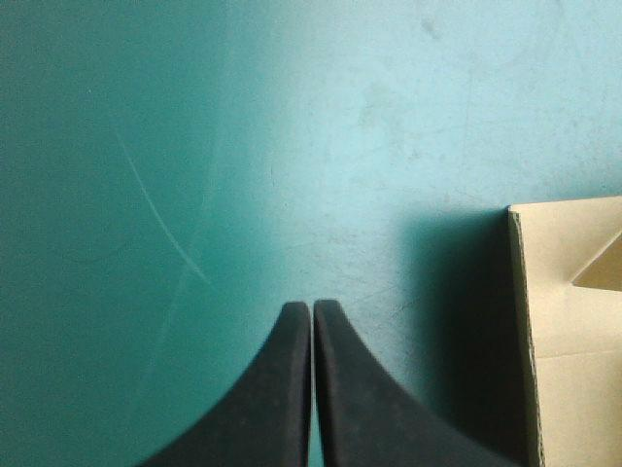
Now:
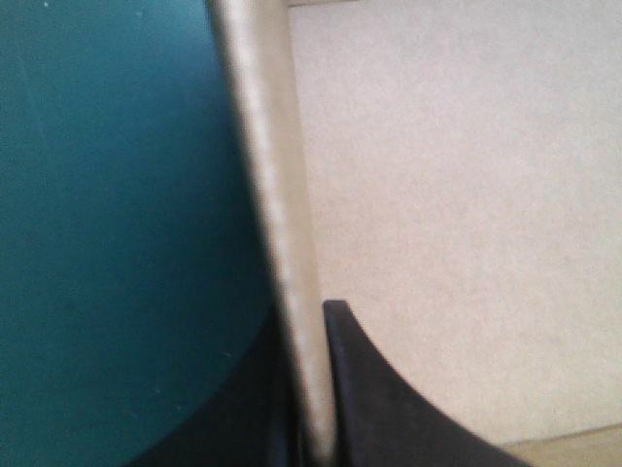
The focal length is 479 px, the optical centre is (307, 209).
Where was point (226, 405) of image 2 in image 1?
on the gripper
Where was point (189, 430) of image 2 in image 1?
on the gripper
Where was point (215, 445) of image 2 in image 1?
on the gripper
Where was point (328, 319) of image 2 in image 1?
on the gripper
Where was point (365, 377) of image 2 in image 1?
on the gripper
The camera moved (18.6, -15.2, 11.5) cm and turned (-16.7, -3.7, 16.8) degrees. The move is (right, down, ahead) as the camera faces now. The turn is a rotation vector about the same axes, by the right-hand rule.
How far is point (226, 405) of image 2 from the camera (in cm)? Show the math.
Match in image 1: it moves with the camera, so can't triangulate
Estimated depth ~ 7.4 cm
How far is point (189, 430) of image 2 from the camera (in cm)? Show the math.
Match in image 1: it moves with the camera, so can't triangulate
Estimated depth ~ 6.7 cm
